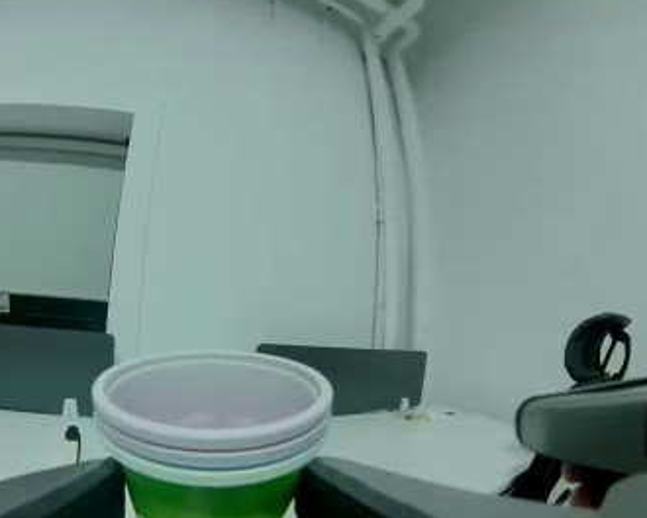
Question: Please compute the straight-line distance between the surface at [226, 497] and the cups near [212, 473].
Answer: 10mm.

